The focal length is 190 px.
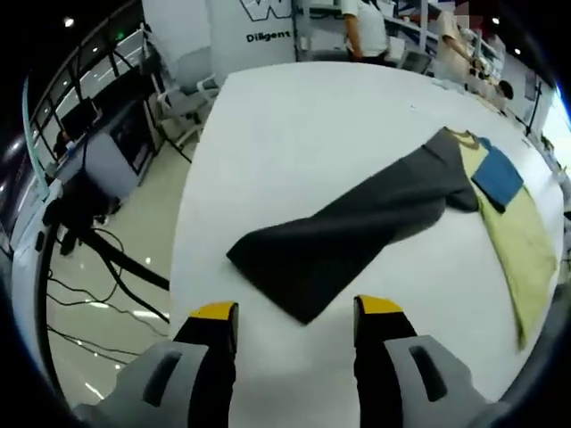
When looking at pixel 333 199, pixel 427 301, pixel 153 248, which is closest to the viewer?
pixel 427 301

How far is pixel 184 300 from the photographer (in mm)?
142

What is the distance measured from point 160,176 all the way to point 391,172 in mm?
1875

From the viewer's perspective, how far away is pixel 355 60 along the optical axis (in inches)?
40.26

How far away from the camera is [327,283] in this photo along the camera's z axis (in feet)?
0.47

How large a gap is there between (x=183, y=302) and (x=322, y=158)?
22.8cm

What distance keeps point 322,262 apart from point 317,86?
466mm

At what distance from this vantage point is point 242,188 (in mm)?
214

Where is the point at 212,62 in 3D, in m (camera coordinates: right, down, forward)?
(-0.740, -1.447, 1.275)

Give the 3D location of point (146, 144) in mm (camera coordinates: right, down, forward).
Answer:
(-1542, -750, 1510)

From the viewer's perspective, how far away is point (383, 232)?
15.8 cm

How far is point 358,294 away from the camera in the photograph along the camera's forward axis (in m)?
0.14

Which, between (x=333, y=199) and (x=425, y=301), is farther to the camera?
(x=333, y=199)

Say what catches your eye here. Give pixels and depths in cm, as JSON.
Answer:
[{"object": "dark grey sleeve", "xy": [348, 236], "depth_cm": 15.5}, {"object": "glossy floor", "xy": [145, 239], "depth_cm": 109.6}]

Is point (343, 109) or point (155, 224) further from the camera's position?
point (155, 224)

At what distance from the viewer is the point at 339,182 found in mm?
208

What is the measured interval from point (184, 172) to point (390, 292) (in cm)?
171.7

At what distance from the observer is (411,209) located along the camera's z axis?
167 millimetres
